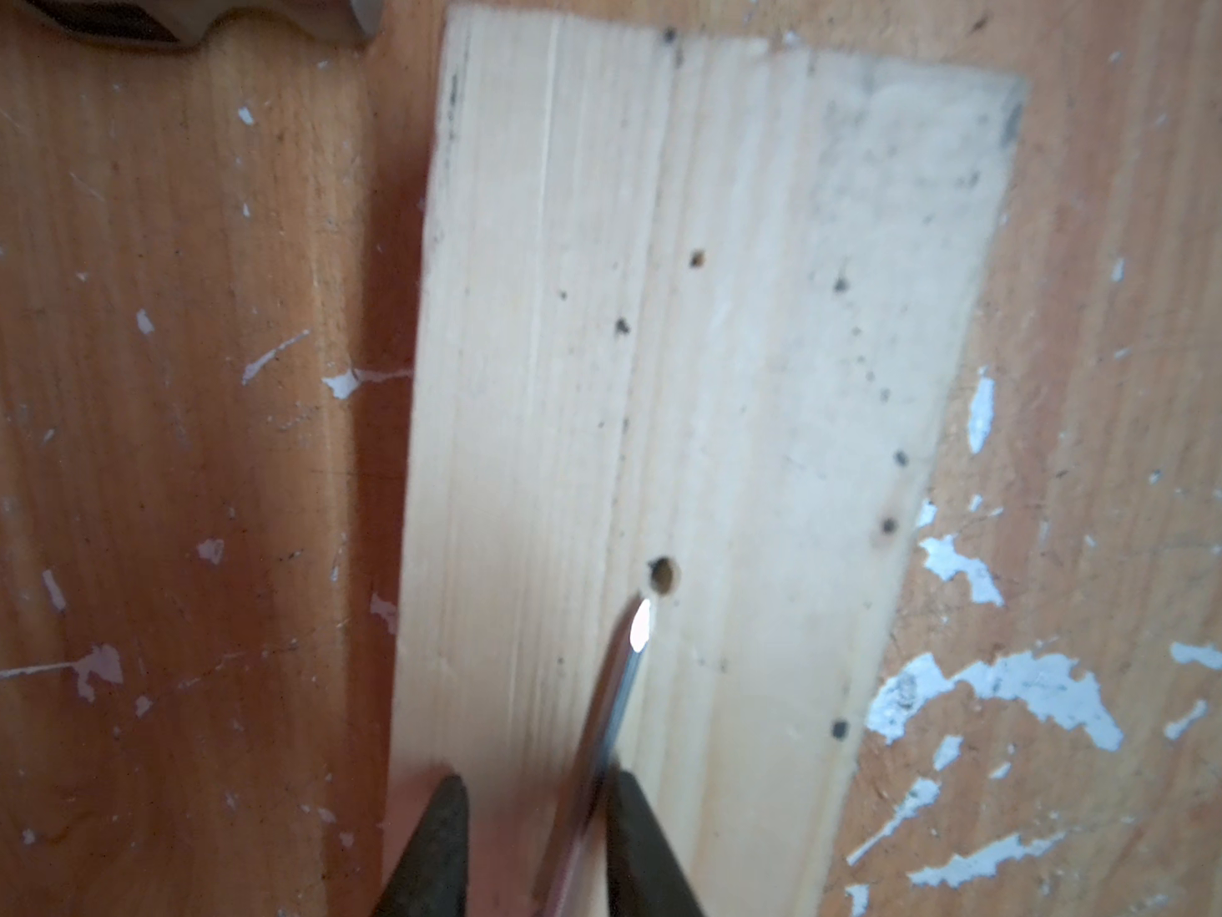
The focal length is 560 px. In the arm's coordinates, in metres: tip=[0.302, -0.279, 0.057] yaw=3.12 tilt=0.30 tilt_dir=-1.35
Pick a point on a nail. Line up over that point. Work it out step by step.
Nail: pixel (593, 762)
Where the gripper would land: (538, 793)
Gap right in the picture ≈ 0.009 m
Gap up in the picture ≈ 0.006 m
Picture right, in the arm's axes = (cos(yaw), sin(yaw)) = (cos(3.12), sin(3.12)) = (-1.000, 0.022)
Picture up, in the arm's axes = (-sin(yaw), cos(yaw)) = (-0.022, -1.000)
Move = gap right * picture right + gap up * picture up = 0.009 * (-1.000, 0.022) + 0.006 * (-0.022, -1.000) = (-0.009, -0.006) m
Target = tip + move = (0.302, -0.279) + (-0.009, -0.006) = (0.293, -0.285) m
Distance to move = sqrt((-0.009)^2 + (-0.006)^2) = 0.011 m
Lined up to begin with (within 0.02 m)? 0.011 < 0.02, so yes
